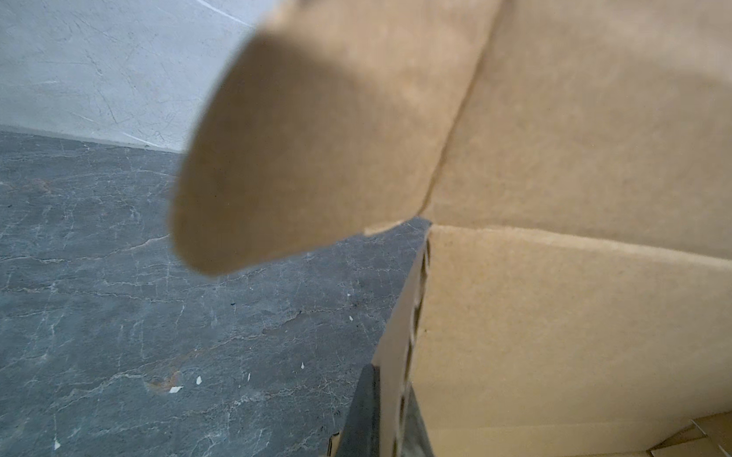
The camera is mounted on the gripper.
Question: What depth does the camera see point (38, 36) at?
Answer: About 331 mm

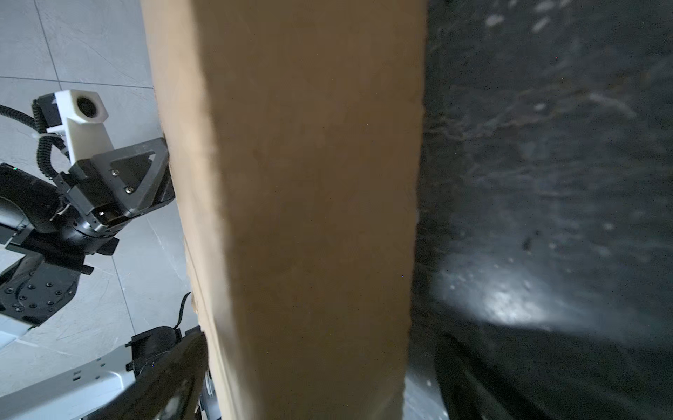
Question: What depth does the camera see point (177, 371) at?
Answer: About 75 mm

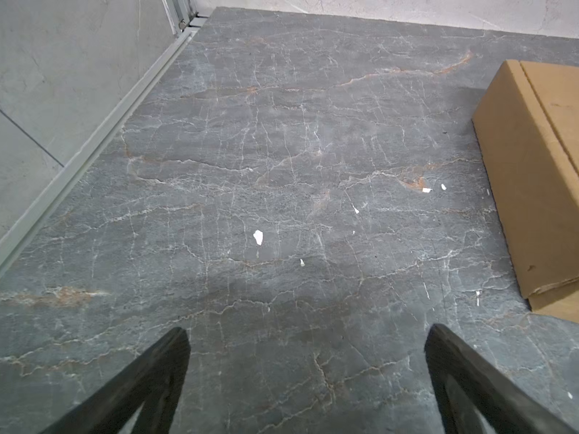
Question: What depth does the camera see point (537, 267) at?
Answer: About 129 mm

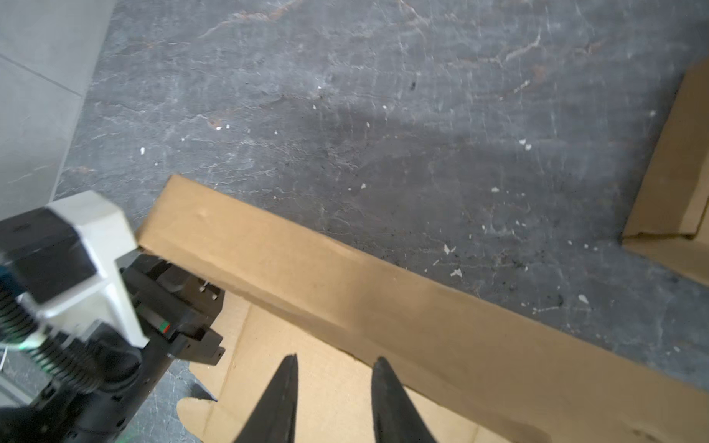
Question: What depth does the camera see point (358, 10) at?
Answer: About 323 mm

